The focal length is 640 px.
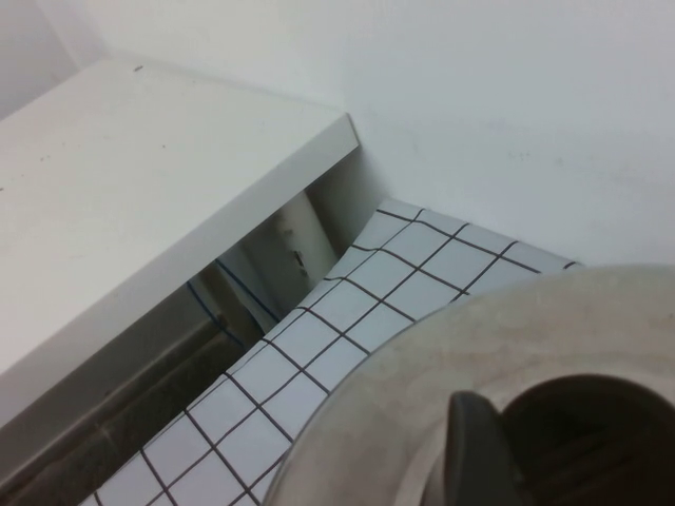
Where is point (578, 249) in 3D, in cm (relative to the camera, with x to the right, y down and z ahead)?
(17.5, -1.3, 46.5)

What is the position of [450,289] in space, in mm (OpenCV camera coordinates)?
(90, 18, 499)

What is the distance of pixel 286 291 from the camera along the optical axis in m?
0.792

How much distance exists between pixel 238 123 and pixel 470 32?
0.305 metres

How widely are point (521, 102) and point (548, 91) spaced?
0.98 inches

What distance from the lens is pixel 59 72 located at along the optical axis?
1245 mm

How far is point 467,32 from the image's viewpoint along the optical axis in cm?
41.0

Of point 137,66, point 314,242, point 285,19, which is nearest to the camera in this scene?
point 285,19

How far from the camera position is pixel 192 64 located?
0.790 metres

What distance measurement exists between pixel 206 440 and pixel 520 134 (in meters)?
0.314

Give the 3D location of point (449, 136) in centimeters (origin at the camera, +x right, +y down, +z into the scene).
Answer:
(8.8, -10.0, 49.3)

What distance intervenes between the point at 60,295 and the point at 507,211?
14.18 inches

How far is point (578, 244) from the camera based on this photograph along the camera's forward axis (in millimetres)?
461

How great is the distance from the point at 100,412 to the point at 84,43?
86.9 centimetres

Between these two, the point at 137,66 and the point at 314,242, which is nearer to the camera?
the point at 314,242

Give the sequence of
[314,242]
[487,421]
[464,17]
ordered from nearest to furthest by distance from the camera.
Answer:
[487,421] < [464,17] < [314,242]

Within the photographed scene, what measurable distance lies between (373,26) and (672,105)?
0.741 ft

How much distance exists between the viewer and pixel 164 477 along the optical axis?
467mm

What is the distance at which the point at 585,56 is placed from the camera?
1.163ft

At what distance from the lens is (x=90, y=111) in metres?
0.828

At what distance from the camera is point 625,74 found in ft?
1.121

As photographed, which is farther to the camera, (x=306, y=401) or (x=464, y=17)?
(x=306, y=401)

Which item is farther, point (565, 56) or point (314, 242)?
point (314, 242)
